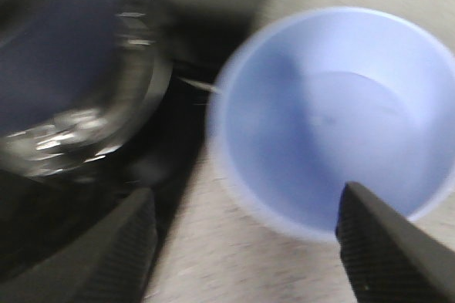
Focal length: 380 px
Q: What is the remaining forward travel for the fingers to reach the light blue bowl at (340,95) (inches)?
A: 6.1 inches along the approach axis.
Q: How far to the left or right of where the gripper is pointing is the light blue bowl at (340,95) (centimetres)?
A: I'd say 6.6 centimetres right.
